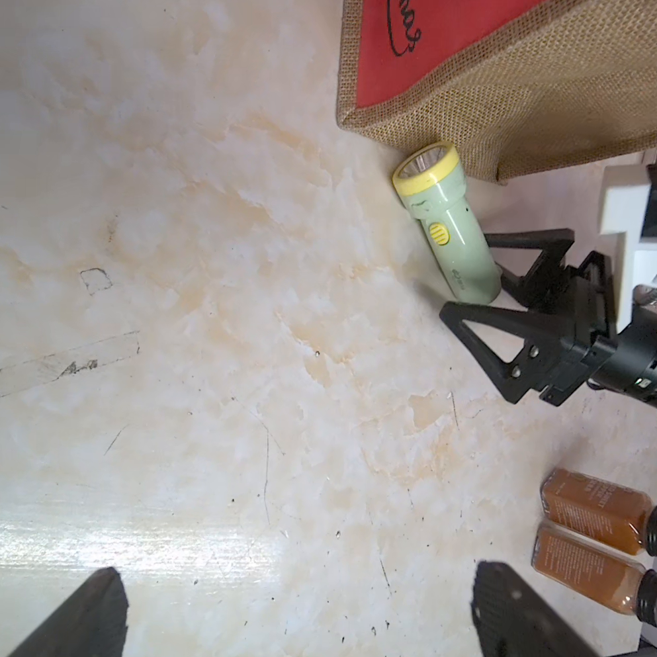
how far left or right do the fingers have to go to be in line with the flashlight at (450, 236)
Right by 112mm.

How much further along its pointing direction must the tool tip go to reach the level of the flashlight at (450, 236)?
258mm.

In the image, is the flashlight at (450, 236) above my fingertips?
Yes.

